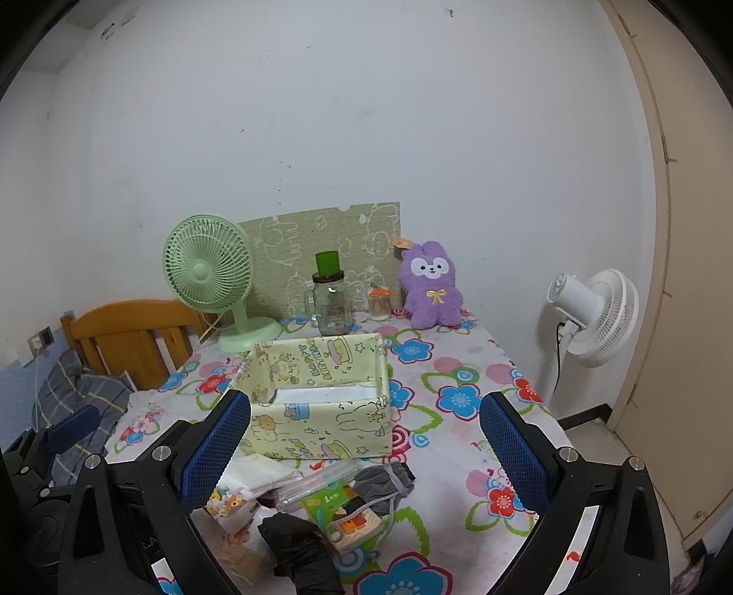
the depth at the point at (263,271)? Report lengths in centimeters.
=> 73.7 cm
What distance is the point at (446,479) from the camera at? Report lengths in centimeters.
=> 26.9 cm
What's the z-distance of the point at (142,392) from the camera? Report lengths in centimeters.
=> 62.5 cm
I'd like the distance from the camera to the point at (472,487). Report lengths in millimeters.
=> 251 mm
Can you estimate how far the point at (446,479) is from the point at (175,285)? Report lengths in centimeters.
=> 61.7 cm
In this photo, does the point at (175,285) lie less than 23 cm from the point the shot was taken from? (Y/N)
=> N
